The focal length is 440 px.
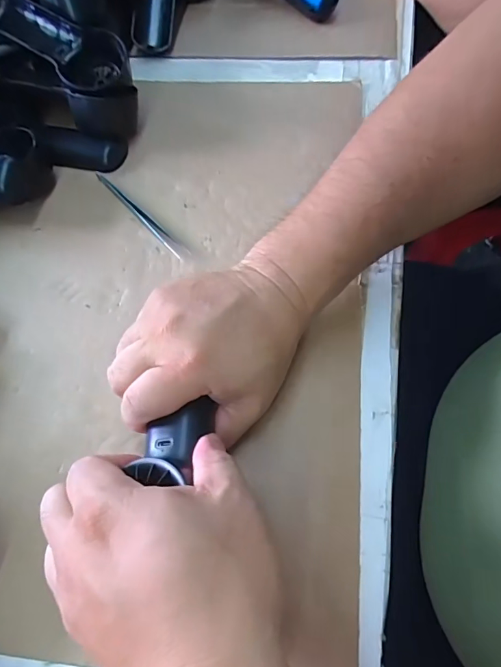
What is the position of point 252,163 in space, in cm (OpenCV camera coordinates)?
(0.1, -15.3, 40.9)

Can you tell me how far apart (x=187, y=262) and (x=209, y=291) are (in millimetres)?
101

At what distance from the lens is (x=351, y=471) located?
28.9cm

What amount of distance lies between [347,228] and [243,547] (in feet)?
0.615

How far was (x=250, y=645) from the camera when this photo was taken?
0.490 feet

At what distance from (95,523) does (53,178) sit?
34.7 centimetres

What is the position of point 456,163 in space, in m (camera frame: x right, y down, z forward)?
(0.118, -0.097, 0.263)

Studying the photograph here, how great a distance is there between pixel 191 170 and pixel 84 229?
110 mm

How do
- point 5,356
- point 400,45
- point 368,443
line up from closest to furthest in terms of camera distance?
point 368,443 < point 5,356 < point 400,45

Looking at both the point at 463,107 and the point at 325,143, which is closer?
the point at 463,107

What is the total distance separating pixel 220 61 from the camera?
482 millimetres

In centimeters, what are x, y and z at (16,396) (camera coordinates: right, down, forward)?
(-17.0, 4.6, 30.8)

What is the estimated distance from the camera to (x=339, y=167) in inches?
10.94

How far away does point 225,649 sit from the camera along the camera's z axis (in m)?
0.145

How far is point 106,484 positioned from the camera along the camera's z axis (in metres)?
0.188

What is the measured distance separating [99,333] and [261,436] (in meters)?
0.147

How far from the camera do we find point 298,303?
0.271 metres

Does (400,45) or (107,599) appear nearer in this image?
(107,599)

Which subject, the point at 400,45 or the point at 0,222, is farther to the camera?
the point at 400,45

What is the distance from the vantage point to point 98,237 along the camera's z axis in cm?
37.9

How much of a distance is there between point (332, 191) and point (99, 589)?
9.59 inches

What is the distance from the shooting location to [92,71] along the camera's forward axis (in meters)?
0.426

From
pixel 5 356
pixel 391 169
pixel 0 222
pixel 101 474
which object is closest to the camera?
pixel 101 474
